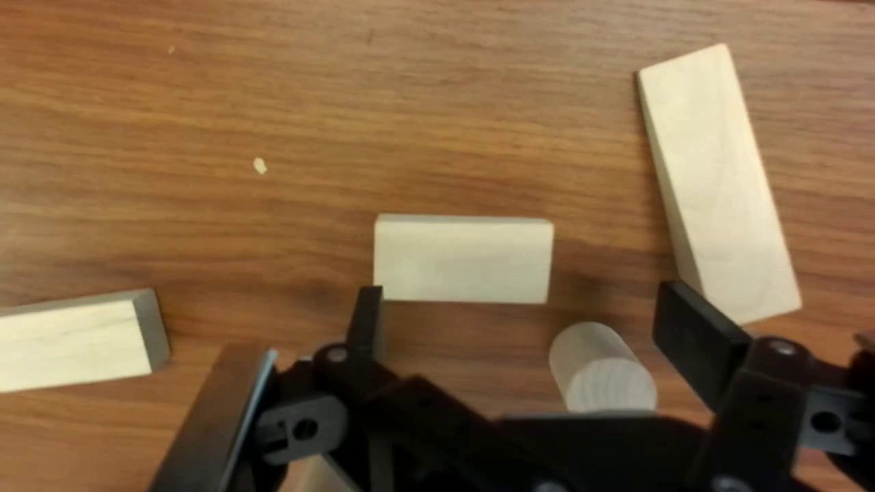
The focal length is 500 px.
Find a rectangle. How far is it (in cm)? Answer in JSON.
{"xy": [448, 258], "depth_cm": 16.3}
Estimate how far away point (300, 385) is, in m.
0.112
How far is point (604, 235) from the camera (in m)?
0.183
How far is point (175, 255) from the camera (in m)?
0.191
